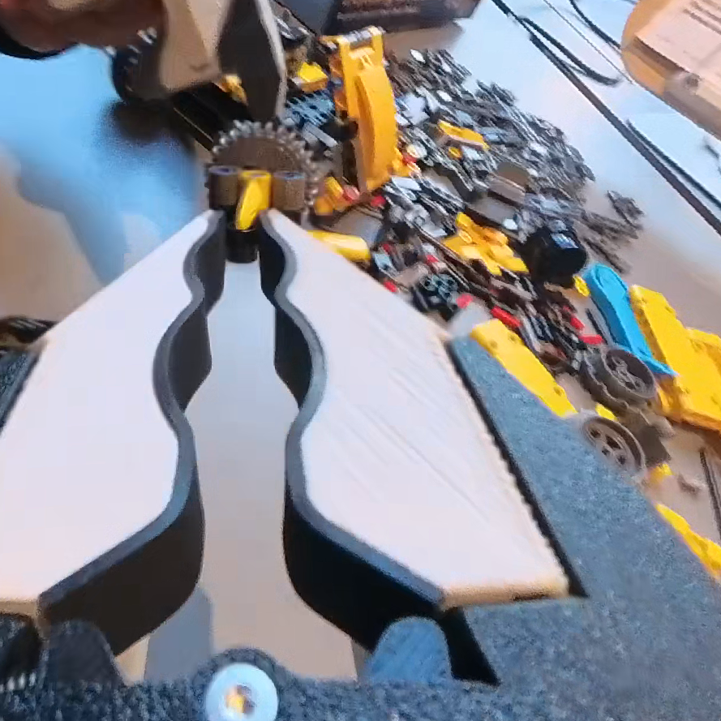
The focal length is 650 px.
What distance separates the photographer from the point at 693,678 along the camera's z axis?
0.067 meters

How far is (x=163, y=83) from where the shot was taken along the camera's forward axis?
8.97 inches

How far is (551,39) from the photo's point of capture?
697 mm

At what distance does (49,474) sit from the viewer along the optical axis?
0.072 metres

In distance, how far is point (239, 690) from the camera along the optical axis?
2.19 inches

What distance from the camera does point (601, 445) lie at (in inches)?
11.96

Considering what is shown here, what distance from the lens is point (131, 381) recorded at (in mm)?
86

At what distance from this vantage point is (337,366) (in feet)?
0.307

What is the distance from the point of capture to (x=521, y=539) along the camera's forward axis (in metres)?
0.076
